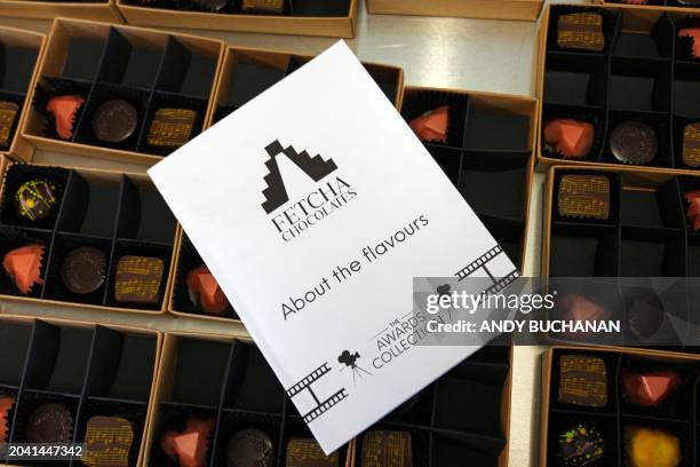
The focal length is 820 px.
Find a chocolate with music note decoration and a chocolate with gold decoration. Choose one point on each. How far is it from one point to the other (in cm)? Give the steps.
Chocolate with music note decoration: at (585, 197), depth: about 41.5 cm
Chocolate with gold decoration: at (582, 381), depth: about 39.6 cm
Gap across the image: about 8.9 cm
Depth gap = 41.5 - 39.6 = 1.9 cm
Distance = sqrt(gap across the image^2 + depth gap^2) = sqrt(8.9^2 + 1.9^2) = 9.1 cm
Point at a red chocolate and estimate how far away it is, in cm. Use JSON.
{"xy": [650, 387], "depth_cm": 39.9}
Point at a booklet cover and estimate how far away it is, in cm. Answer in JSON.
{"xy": [331, 240], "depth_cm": 39.9}
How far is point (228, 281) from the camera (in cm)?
39.9
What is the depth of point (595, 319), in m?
0.406
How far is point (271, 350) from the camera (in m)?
0.390
